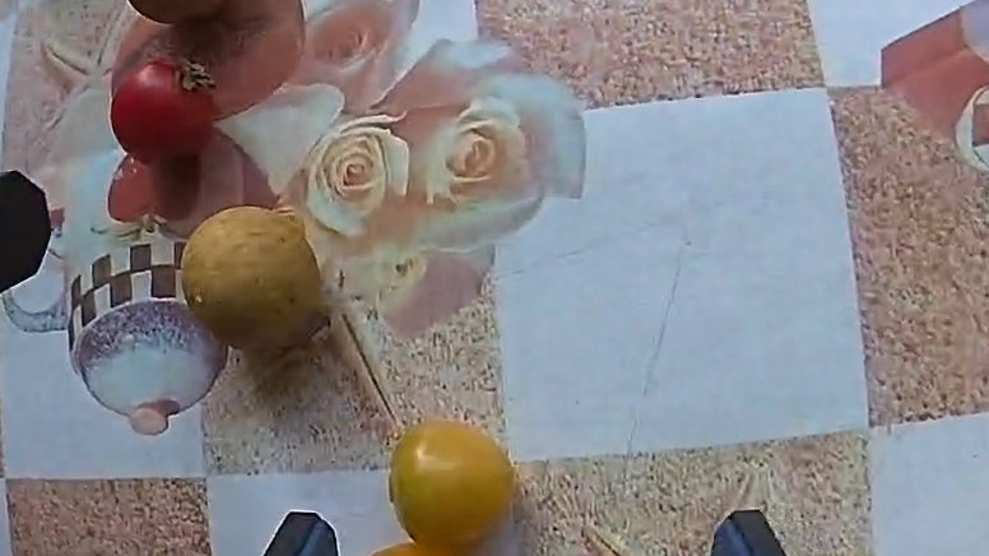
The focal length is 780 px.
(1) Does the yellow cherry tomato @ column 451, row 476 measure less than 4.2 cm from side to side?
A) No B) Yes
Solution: B)
